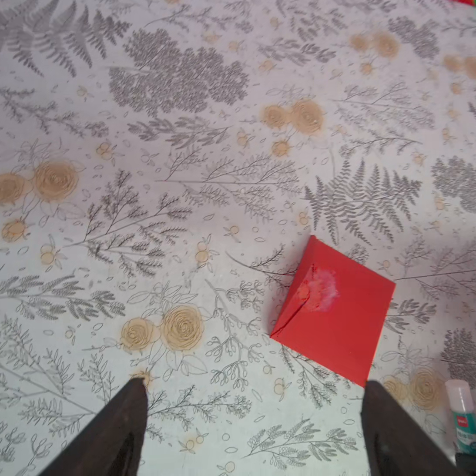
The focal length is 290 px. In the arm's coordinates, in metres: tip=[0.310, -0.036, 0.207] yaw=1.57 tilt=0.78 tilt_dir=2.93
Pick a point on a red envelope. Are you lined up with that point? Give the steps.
Red envelope: pixel (334, 311)
Where the gripper would land if it went straight down: (221, 344)
Gap right in the image ~ 0.110 m
Gap up in the image ~ 0.027 m
Image right, in the arm's axes = (cos(yaw), sin(yaw)) = (cos(1.57), sin(1.57)) = (0.001, 1.000)
Image up, in the arm's axes = (-sin(yaw), cos(yaw)) = (-1.000, 0.001)
Move = gap right * image right + gap up * image up = 0.110 * (0.001, 1.000) + 0.027 * (-1.000, 0.001) = (-0.027, 0.110) m
Target = tip + move = (0.310, -0.036) + (-0.027, 0.110) = (0.283, 0.074) m
Distance to move = sqrt((-0.027)**2 + 0.110**2) = 0.113 m
Lined up (within 0.02 m)? 0.113 >= 0.02, so no
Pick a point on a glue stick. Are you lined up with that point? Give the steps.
Glue stick: pixel (461, 404)
Where the gripper would land if it went straight down: (221, 344)
Gap right in the image ~ 0.237 m
Gap up in the image ~ -0.056 m
Image right, in the arm's axes = (cos(yaw), sin(yaw)) = (cos(1.57), sin(1.57)) = (0.001, 1.000)
Image up, in the arm's axes = (-sin(yaw), cos(yaw)) = (-1.000, 0.001)
Move = gap right * image right + gap up * image up = 0.237 * (0.001, 1.000) + (-0.056) * (-1.000, 0.001) = (0.056, 0.237) m
Target = tip + move = (0.310, -0.036) + (0.056, 0.237) = (0.366, 0.201) m
Distance to move = sqrt(0.056**2 + 0.237**2) = 0.244 m
Lined up (within 0.02 m)? 0.244 >= 0.02, so no
